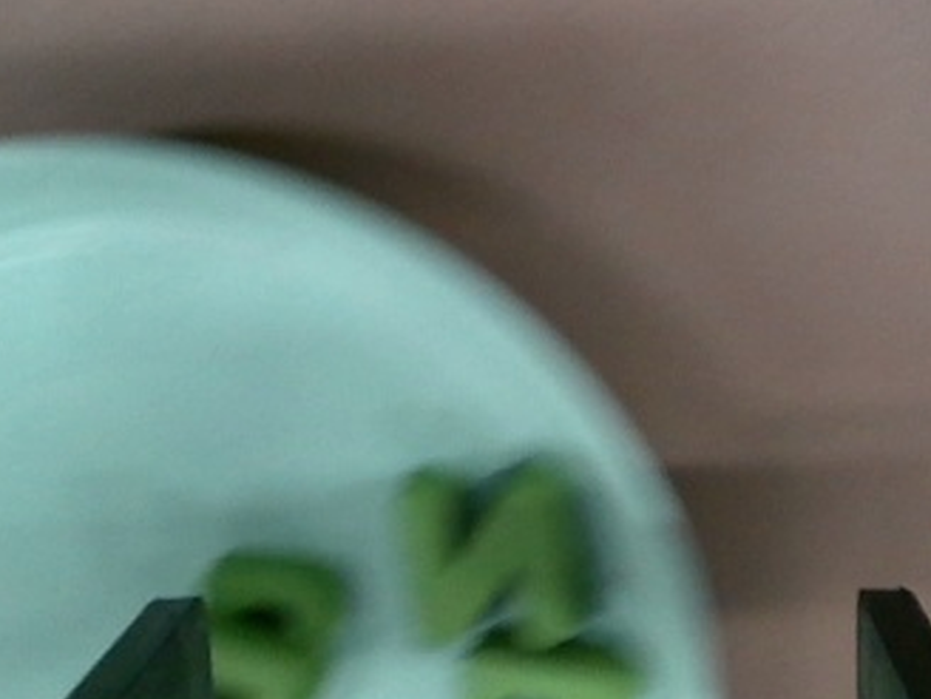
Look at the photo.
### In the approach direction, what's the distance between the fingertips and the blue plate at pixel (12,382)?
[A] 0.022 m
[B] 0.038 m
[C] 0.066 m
[B] 0.038 m

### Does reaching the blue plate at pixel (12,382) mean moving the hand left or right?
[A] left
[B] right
[A] left

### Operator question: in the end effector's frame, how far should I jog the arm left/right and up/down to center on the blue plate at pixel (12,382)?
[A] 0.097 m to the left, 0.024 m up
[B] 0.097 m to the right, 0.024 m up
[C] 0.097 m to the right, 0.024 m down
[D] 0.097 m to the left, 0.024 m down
[A] 0.097 m to the left, 0.024 m up

